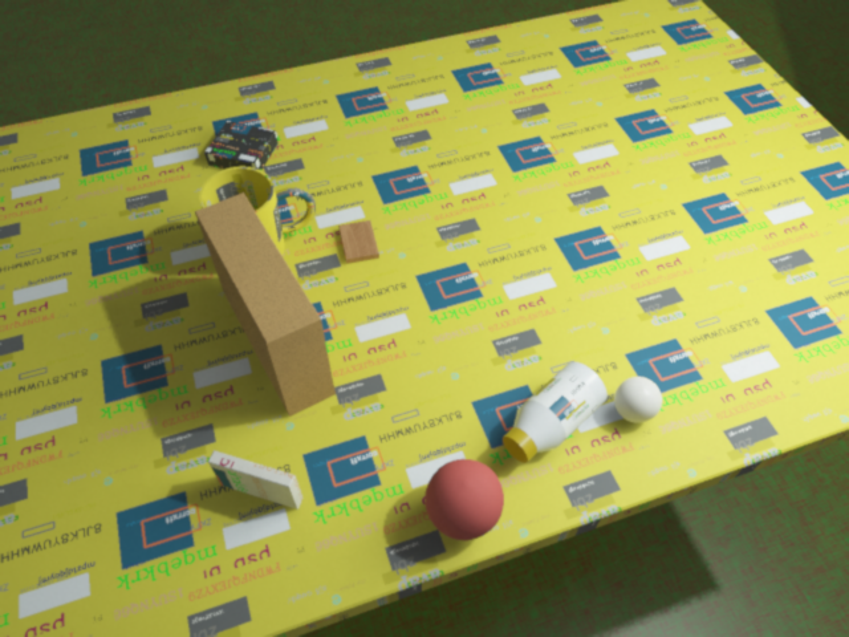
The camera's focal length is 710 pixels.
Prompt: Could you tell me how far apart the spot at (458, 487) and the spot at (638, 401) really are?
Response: 0.195 m

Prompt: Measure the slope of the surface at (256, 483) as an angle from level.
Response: 89°

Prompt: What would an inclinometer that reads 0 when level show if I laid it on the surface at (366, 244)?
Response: 0°

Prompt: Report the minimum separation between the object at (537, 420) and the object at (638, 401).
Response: 0.009 m

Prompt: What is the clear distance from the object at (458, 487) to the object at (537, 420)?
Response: 0.035 m

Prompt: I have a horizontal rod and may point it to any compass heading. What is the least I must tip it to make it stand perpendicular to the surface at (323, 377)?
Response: 0°

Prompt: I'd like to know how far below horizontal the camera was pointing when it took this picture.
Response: 54°

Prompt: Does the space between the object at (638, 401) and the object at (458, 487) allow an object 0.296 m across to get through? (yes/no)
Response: no

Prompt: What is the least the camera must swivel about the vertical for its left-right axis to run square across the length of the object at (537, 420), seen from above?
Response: 46°

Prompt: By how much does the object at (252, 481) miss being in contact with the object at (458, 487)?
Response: 0.109 m

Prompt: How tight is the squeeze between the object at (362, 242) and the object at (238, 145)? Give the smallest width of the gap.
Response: 0.138 m

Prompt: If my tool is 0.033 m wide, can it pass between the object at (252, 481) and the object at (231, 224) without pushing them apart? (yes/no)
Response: yes

